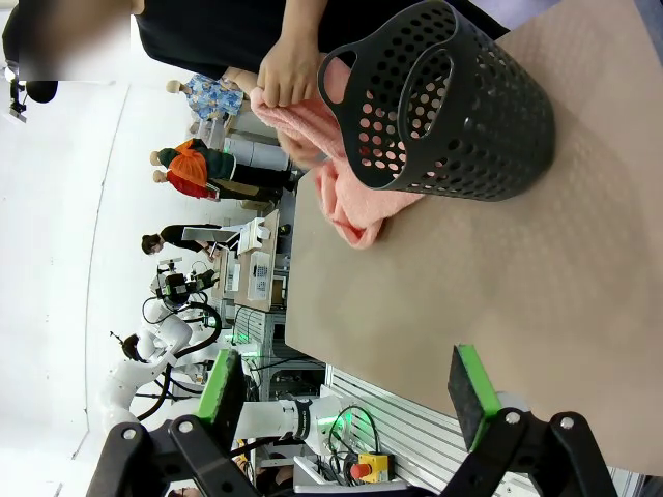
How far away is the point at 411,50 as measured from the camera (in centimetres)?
46.9

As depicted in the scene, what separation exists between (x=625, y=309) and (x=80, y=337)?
4860mm

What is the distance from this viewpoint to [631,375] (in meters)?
0.281

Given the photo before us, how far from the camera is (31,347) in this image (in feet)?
11.080

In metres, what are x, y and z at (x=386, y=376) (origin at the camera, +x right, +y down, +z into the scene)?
(0.104, 0.236, 0.692)

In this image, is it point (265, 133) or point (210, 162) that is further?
point (265, 133)

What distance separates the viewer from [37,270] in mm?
3470

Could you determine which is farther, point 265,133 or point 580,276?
point 265,133

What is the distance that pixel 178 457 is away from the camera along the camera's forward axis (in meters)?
0.096

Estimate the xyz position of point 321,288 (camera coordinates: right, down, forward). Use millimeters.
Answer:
(-31, 96, 1040)

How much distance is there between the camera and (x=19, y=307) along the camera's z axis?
333.1cm

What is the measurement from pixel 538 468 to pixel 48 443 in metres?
5.362

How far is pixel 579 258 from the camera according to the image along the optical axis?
36.7 centimetres

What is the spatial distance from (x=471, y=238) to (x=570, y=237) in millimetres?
173

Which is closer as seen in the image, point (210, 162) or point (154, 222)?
point (210, 162)

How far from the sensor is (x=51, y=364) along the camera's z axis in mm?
3491

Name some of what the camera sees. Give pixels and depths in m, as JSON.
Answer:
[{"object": "towel", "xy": [347, 208], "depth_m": 0.793}, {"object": "basket", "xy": [465, 114], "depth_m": 0.320}]

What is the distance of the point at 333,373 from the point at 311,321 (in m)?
0.256
